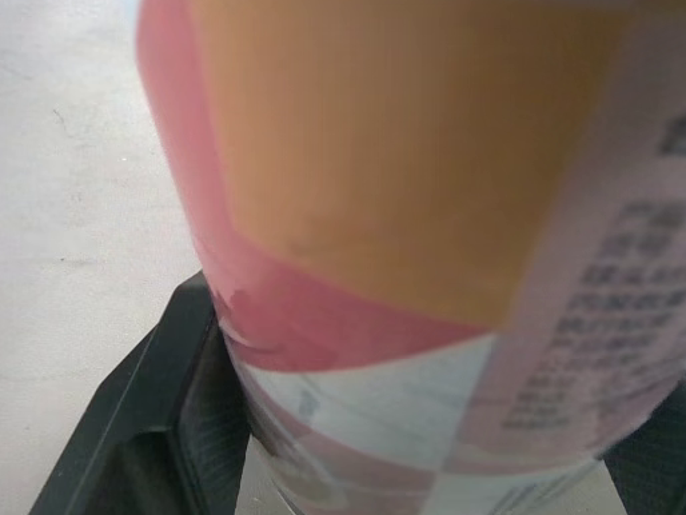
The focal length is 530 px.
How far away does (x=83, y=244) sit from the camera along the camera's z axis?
117 mm

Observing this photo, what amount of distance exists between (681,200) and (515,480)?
1.45 inches

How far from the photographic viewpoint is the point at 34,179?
5.00 inches

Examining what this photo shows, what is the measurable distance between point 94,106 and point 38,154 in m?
0.022

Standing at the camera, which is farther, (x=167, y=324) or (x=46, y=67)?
(x=46, y=67)

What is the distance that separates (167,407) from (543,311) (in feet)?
0.135

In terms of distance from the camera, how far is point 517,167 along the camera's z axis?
0.130 feet

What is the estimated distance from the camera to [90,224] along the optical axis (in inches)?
4.73

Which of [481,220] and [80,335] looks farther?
[80,335]

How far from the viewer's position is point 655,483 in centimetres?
6.5

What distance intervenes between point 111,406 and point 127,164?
0.284 ft

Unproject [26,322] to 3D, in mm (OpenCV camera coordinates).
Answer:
(-62, 13, 105)

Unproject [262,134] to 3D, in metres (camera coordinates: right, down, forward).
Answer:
(-0.007, -0.011, 0.046)

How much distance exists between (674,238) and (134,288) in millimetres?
99

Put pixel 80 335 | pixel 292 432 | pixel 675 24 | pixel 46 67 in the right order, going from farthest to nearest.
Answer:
pixel 46 67 > pixel 80 335 > pixel 292 432 > pixel 675 24

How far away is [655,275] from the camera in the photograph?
46mm

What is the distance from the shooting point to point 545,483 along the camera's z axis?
6.3 cm

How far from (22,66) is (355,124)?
152 mm

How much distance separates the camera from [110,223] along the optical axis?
12.1cm

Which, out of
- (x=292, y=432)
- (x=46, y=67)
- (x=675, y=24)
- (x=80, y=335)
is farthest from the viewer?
(x=46, y=67)

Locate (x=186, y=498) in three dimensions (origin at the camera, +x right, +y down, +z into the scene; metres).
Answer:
(-0.018, 0.028, 0.063)

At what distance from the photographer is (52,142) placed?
13.5 centimetres

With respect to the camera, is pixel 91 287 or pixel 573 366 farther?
pixel 91 287
